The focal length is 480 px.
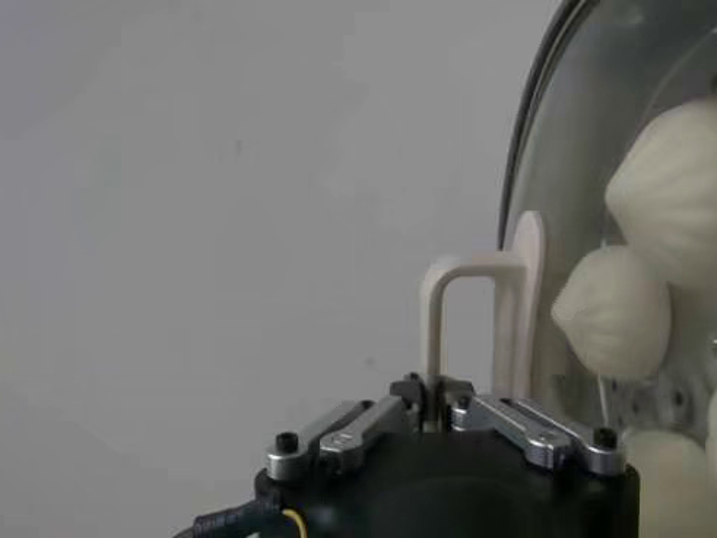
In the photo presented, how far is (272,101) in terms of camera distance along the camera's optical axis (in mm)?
512

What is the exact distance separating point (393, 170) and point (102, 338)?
0.369 metres

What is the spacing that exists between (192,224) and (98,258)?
112 millimetres

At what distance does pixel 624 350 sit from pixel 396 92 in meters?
0.348

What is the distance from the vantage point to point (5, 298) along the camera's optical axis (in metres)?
0.568

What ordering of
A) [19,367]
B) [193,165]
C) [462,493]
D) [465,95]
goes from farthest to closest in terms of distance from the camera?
1. [19,367]
2. [193,165]
3. [465,95]
4. [462,493]

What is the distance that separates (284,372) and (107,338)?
0.200m

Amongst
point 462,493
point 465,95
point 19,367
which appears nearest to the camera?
point 462,493

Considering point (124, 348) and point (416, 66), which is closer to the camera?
point (416, 66)

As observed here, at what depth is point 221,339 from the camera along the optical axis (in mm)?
540

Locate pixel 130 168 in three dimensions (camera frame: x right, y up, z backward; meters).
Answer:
(-0.240, 0.106, -0.534)

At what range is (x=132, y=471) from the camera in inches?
22.36

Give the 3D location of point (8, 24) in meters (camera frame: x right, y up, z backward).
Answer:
(-0.362, 0.254, -0.537)

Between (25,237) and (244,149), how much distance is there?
0.262 meters

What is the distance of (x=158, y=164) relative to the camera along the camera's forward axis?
53.0 centimetres

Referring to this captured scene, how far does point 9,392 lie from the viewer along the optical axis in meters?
0.579

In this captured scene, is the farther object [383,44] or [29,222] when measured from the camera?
[29,222]

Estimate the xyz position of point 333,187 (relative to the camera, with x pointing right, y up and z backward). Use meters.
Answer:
(-0.025, 0.085, -0.512)

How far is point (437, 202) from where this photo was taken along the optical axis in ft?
1.648

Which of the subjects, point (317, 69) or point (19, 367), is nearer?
point (317, 69)

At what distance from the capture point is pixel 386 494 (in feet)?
0.450

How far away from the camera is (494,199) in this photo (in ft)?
1.632

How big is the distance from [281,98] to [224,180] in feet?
0.343
